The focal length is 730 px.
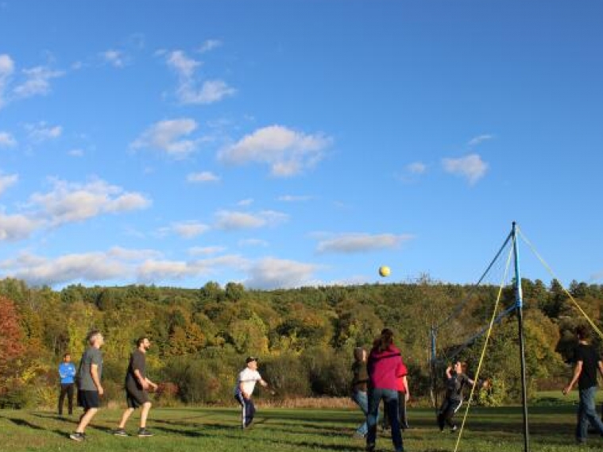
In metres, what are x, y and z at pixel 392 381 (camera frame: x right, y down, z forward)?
(1.54, 2.64, 12.34)

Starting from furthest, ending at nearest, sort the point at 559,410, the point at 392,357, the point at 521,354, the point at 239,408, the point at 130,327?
the point at 130,327, the point at 239,408, the point at 559,410, the point at 392,357, the point at 521,354

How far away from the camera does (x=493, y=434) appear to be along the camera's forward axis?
653 inches

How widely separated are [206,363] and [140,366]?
4835 centimetres

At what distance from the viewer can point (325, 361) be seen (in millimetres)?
59744

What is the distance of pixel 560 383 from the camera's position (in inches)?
2458

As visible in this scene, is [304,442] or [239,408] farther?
[239,408]

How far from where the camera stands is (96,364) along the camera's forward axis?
14339mm

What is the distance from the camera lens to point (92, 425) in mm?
18420

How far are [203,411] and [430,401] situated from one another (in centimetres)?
2012

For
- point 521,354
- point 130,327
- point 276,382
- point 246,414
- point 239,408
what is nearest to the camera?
point 521,354

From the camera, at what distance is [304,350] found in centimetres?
6706

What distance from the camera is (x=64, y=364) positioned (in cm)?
2246

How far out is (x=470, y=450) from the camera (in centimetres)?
1260

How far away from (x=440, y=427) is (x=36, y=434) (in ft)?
29.6

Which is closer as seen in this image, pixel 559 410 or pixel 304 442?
pixel 304 442

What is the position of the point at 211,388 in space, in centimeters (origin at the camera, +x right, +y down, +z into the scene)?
(-715, 1298, 5796)

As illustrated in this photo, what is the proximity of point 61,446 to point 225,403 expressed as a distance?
137 ft

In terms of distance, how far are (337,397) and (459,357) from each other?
413 inches

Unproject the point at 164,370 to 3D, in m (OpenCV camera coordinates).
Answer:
(-11.77, 12.47, 62.72)

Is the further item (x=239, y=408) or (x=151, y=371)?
(x=151, y=371)

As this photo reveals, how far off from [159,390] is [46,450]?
154 feet

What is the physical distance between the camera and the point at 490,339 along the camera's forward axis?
4634 cm
